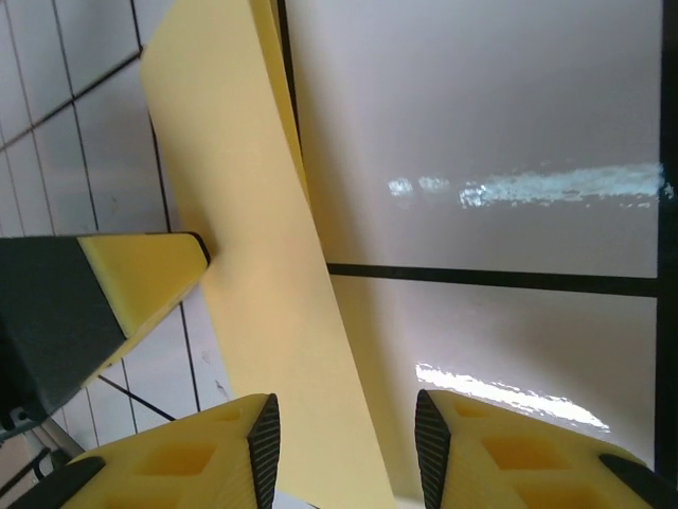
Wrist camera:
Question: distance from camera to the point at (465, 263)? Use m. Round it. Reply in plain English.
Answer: The point at (465, 263) sits about 0.11 metres away.

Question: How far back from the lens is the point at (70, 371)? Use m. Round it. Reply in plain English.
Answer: 0.13 metres, roughly.

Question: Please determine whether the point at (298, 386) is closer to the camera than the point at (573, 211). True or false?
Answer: false

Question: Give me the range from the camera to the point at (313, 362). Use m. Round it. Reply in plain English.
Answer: Close to 0.15 metres.

